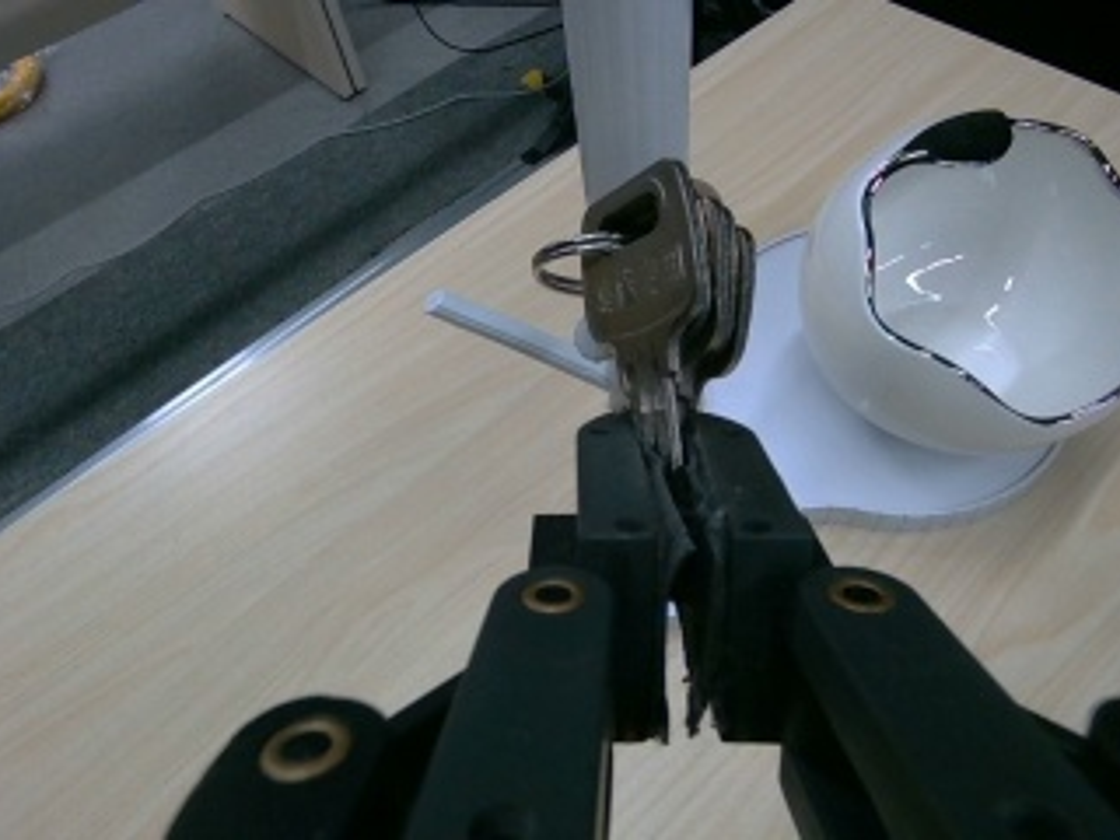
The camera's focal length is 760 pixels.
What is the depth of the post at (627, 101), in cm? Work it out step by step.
Real span ~ 1.7 cm
Opposite edges: (575, 101), (687, 101)
Span in the image = 687 - 575 = 112 px
Depth = focal length * real span / span in the image = 760 * 1.7 / 112 = 11.5 cm
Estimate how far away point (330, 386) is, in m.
0.386
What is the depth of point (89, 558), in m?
0.345
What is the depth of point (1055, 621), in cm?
29.9
